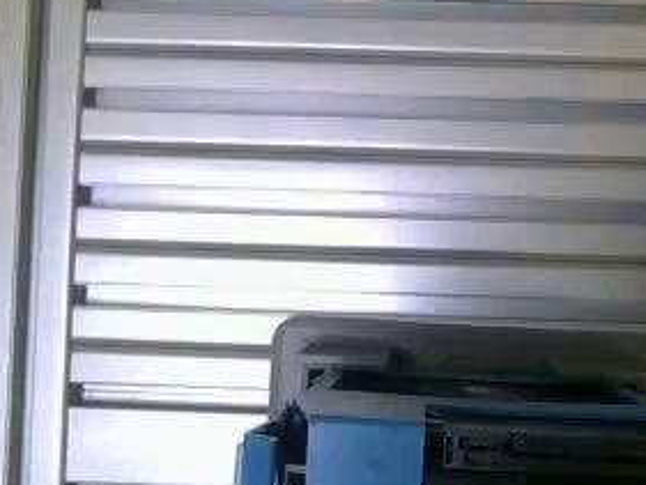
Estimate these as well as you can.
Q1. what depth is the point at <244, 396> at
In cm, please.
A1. It's roughly 36.6 cm from the lens.

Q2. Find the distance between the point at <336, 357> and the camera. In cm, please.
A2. Roughly 31.6 cm from the viewpoint.

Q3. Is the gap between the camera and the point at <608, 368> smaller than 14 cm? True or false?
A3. False

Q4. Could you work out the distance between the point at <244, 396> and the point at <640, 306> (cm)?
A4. Roughly 16.0 cm in a straight line.

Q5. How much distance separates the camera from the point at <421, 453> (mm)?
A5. Looks like 198 mm.

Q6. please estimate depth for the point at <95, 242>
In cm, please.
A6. Roughly 37.9 cm.

